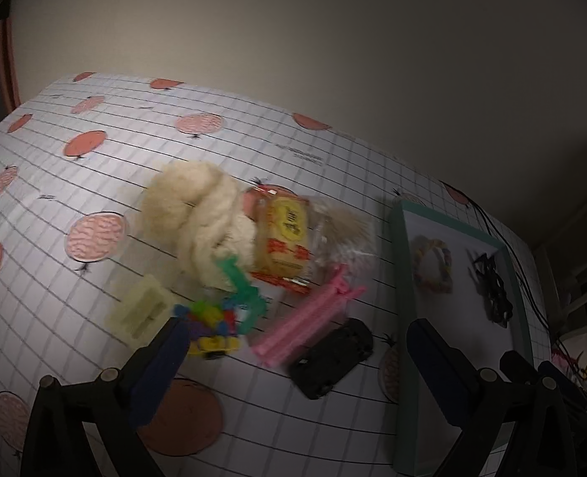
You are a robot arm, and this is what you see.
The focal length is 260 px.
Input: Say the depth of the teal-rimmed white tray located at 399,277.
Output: 247 mm
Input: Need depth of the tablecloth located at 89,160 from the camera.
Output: 242 mm
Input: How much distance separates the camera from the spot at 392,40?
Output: 291 mm
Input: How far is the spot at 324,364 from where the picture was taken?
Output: 165 mm
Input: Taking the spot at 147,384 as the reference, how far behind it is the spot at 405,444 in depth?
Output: 79 mm
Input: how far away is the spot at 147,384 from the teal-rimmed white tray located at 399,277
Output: 241 mm
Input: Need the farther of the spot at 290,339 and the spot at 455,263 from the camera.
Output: the spot at 455,263
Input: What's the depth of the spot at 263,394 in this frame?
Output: 165 mm
